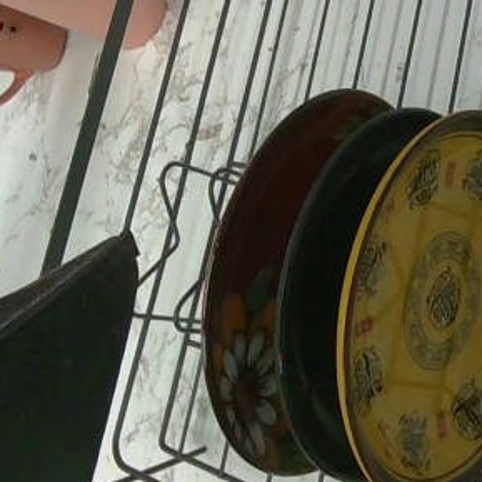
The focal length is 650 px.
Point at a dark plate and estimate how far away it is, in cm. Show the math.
Position in the image: (334, 209)
Endpoints: (308, 456), (374, 118)
Apparent size = sqrt((374 - 308)^2 + (456 - 118)^2) = 344 px
Real size: about 12.0 cm
Distance from the camera = focal length * real size / apparent size = 650 * 12.0 / 344 = 22.7 cm
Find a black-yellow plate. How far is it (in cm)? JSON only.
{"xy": [426, 319], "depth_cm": 25.2}
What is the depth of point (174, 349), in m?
0.412
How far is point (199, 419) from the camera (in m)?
0.390
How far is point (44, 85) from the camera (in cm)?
54.7
